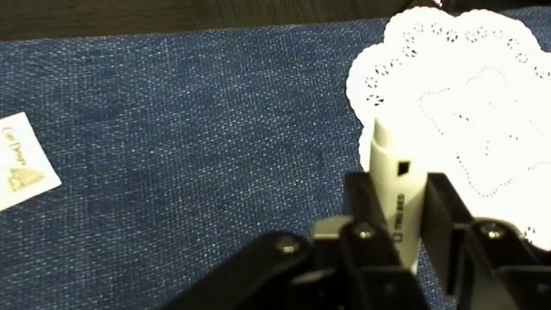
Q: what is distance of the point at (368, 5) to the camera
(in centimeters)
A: 165.6
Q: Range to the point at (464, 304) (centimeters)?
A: 13.0
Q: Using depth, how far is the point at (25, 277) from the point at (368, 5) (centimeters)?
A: 150.0
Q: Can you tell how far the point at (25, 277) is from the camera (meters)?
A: 0.325
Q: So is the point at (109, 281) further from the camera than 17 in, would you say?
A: no
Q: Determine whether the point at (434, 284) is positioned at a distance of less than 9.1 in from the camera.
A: no
